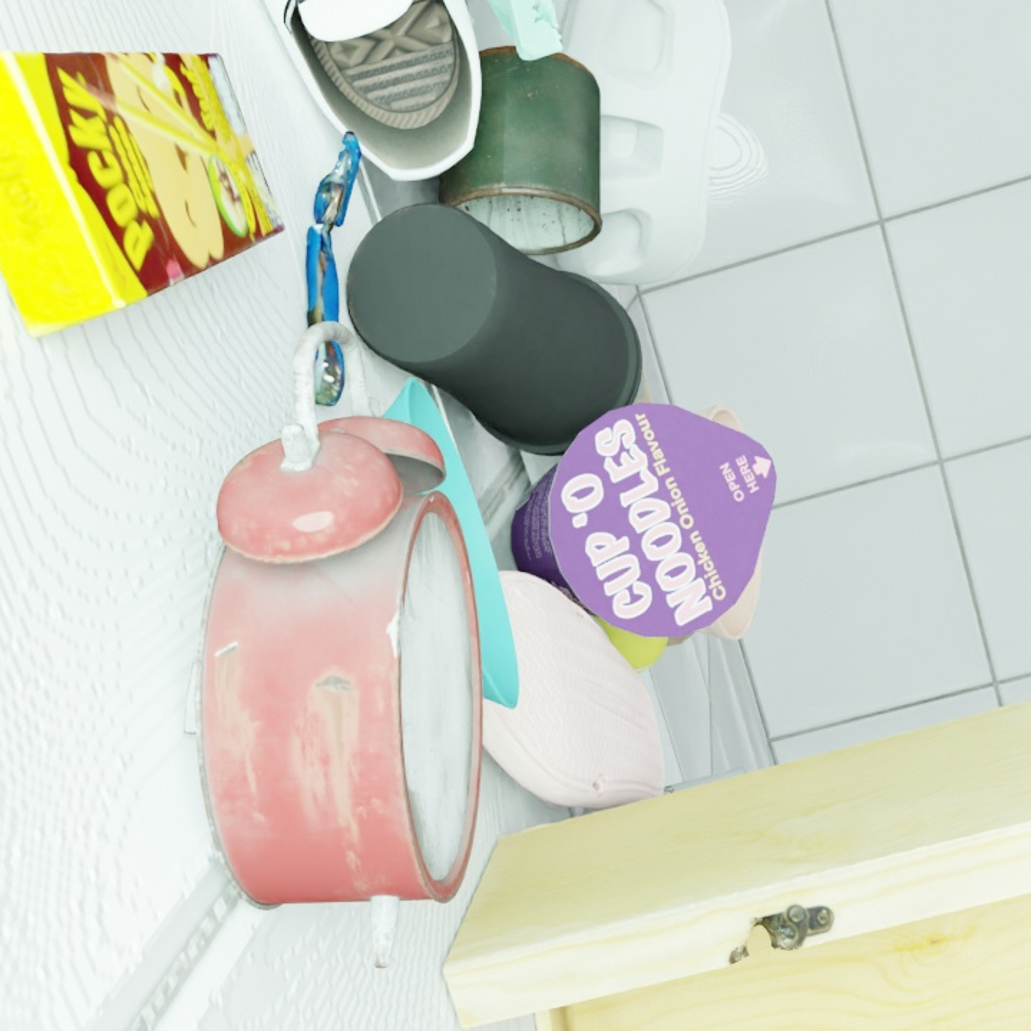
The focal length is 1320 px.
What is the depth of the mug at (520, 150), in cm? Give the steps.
Edges: (515, 48), (515, 248)
Actual span across the line of sight: about 10.6 cm
Apparent span = 248 - 48 = 200 px
Depth = focal length * actual span / apparent span = 1320 * 10.6 / 200 = 70.0 cm
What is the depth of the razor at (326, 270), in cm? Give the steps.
Edges: (345, 133), (324, 407)
Actual span across the line of sight: about 11.0 cm
Apparent span = sqrt((345 - 324)^2 + (407 - 133)^2) = 275 px
Depth = focal length * actual span / apparent span = 1320 * 11.0 / 275 = 52.8 cm
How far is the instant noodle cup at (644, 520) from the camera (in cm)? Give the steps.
Edges: (515, 525), (768, 523)
Actual span across the line of sight: about 14.2 cm
Apparent span = sqrt((768 - 515)^2 + (525 - 523)^2) = 253 px
Depth = focal length * actual span / apparent span = 1320 * 14.2 / 253 = 74.1 cm
